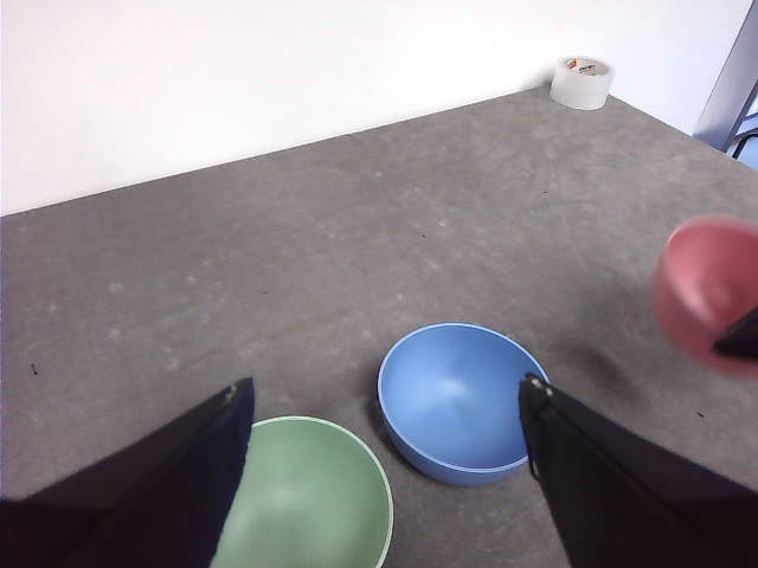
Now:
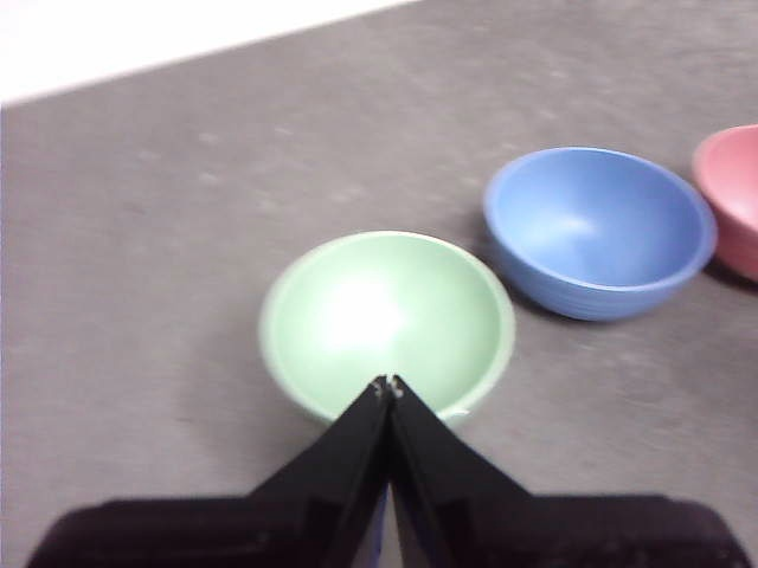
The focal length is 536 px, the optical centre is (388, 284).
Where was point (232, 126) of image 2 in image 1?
[142, 272]
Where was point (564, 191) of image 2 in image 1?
[441, 356]
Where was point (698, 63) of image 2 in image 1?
[556, 215]
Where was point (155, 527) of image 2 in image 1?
on the gripper
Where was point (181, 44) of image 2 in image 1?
[92, 182]
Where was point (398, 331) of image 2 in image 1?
[296, 502]
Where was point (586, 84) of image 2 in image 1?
[465, 235]
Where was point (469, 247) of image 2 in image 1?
[363, 405]
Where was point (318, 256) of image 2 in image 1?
hidden
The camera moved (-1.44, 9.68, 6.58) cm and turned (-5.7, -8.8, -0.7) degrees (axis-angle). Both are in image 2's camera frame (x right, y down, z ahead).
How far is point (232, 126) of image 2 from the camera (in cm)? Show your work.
Same point in image 1: (142, 272)
Lens distortion: small
With the camera's turn undone = (142, 272) rotated by (5.7, 8.8, 0.7) degrees = (235, 218)
Shift in y = 218 - 126 = 92 px
Pixels from centre = 218 - 284 = -66 px
Depth = (focal length * move down - pixels from centre * move ahead) / shift = (536 * 9.68 - (-66) * 6.58) / 92 = (5188.48 - (-434.28)) / 92 = 5622.76 / 92 = 61.1 cm
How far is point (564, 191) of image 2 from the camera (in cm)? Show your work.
Same point in image 1: (441, 356)
Lens distortion: small
With the camera's turn undone = (441, 356) rotated by (5.7, 8.8, 0.7) degrees = (525, 305)
Shift in y = 305 - 191 = 114 px
Pixels from centre = 305 - 284 = 21 px
Depth = (focal length * move down - pixels from centre * move ahead) / shift = (536 * 9.68 - 21 * 6.58) / 114 = (5188.48 - 138.18) / 114 = 5050.3 / 114 = 44.3 cm
